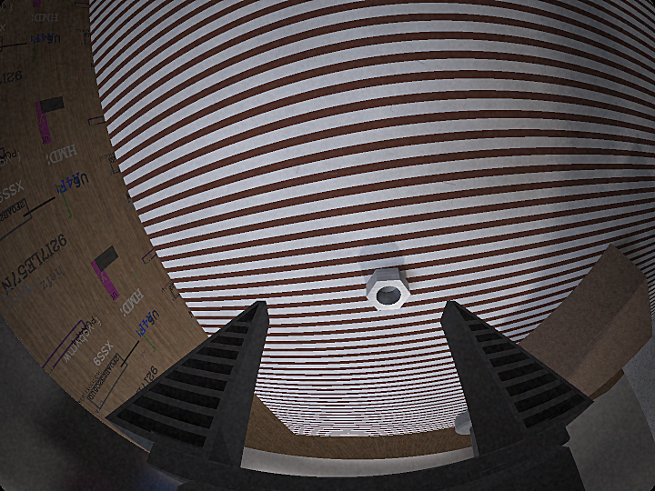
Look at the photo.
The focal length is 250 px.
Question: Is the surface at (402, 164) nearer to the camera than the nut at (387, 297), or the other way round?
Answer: surface at (402, 164)

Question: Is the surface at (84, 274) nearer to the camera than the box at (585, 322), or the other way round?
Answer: box at (585, 322)

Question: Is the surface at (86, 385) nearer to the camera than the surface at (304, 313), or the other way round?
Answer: surface at (304, 313)

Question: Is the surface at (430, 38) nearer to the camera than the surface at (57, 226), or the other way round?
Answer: surface at (430, 38)

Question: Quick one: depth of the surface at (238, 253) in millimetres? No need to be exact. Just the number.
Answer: 174

